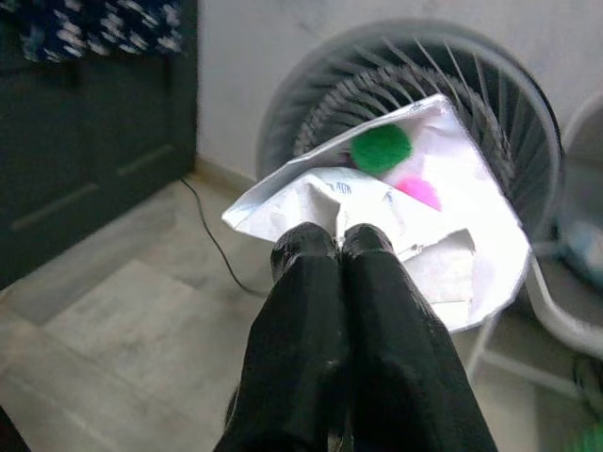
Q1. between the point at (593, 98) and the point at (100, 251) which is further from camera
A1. the point at (100, 251)

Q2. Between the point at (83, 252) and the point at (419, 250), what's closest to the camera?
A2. the point at (419, 250)

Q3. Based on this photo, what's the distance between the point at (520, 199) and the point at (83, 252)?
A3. 1012 mm

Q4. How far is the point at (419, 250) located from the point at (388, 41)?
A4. 226 mm

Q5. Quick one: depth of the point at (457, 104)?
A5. 300 mm

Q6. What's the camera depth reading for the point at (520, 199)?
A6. 313 mm

